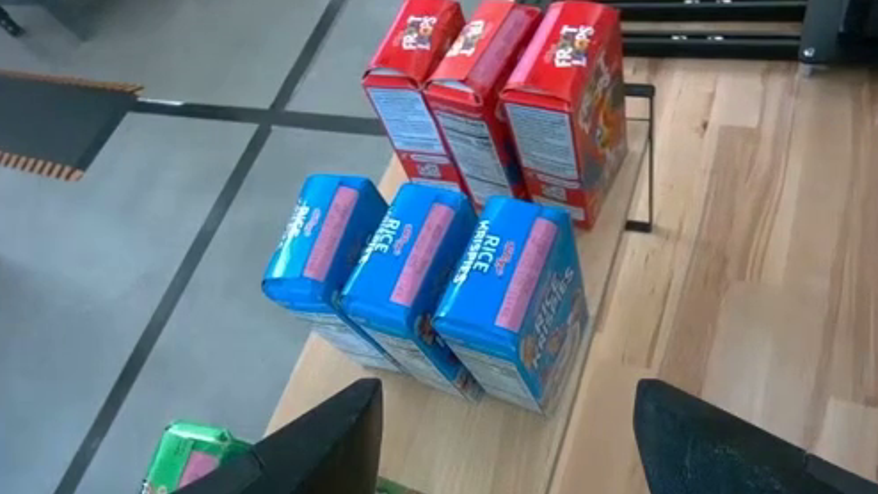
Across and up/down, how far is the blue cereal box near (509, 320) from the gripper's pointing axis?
right by 0.9 centimetres; down by 3.4 centimetres
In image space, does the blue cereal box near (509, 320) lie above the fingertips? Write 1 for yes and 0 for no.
1
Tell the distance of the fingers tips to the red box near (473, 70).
about 25.0 centimetres
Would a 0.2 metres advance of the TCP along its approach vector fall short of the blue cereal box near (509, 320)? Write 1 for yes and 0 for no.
0
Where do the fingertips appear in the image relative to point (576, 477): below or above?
above
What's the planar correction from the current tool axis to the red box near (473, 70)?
left by 0.6 centimetres; up by 7.0 centimetres
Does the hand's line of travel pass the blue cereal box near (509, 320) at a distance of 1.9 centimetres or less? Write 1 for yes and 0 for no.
0
